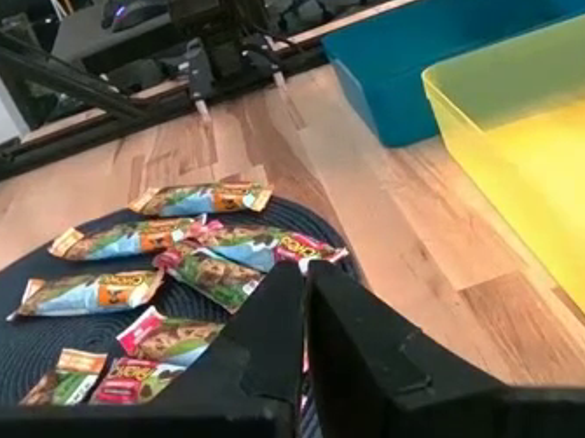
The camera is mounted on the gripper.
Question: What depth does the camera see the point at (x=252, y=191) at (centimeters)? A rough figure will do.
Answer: roughly 49 centimeters

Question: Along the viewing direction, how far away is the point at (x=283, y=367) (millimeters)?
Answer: roughly 65 millimeters

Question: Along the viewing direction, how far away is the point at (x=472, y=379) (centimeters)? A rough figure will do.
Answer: roughly 6 centimeters

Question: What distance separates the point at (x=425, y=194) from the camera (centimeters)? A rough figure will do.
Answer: roughly 43 centimeters

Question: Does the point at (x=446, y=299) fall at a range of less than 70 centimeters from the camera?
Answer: yes

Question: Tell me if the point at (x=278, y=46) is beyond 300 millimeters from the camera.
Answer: yes

